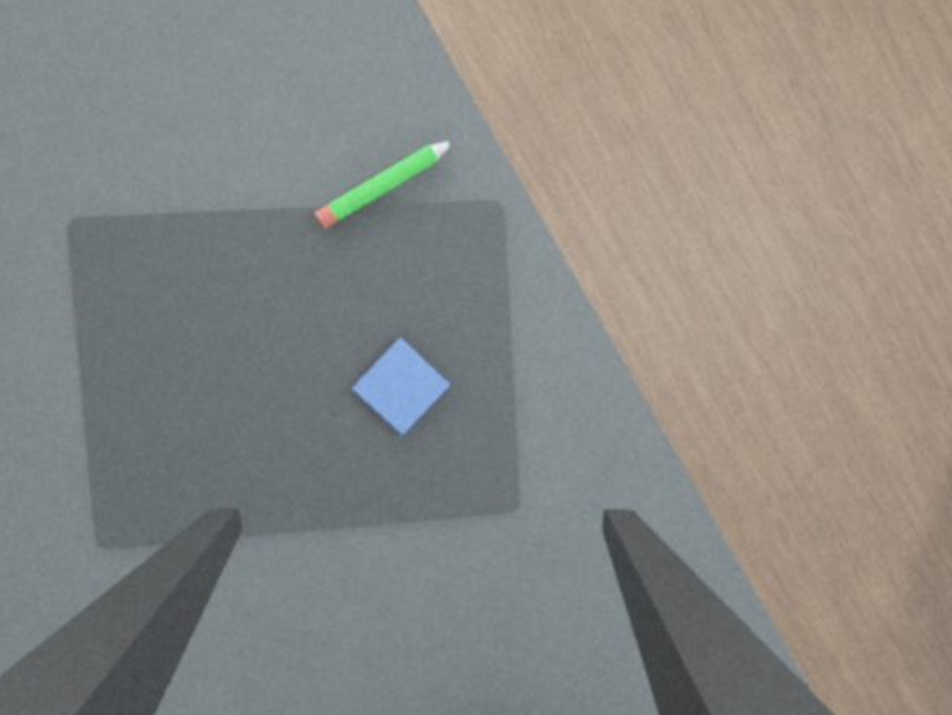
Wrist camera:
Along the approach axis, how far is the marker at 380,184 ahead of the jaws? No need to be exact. Estimated 314 millimeters.
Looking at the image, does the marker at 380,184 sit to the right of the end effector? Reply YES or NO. NO
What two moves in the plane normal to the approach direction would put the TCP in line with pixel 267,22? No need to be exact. Jog 145 millimeters left and 186 millimeters up.
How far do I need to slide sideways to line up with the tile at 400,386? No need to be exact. Approximately 38 millimeters left.
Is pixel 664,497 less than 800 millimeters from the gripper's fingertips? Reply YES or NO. YES
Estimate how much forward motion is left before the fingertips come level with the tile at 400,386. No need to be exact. That'd be 270 millimeters.
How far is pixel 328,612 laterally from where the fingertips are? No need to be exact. Estimate: 101 millimeters left.
